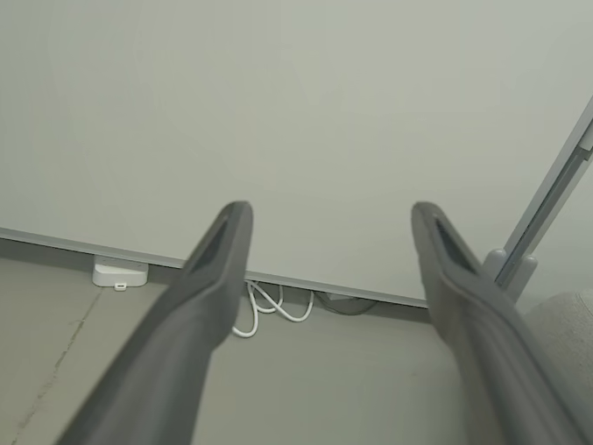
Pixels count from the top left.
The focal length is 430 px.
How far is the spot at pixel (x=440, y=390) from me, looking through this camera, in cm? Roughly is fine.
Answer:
About 83 cm from the camera.
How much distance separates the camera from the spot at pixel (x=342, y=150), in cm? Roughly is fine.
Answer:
It's about 73 cm away.
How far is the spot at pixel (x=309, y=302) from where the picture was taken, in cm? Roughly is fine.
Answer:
94 cm from the camera.
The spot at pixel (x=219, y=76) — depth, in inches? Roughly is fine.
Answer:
Roughly 26 in from the viewpoint.
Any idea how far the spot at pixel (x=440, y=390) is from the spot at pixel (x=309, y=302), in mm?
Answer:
About 312 mm.
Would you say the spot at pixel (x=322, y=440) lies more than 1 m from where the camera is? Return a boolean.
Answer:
False
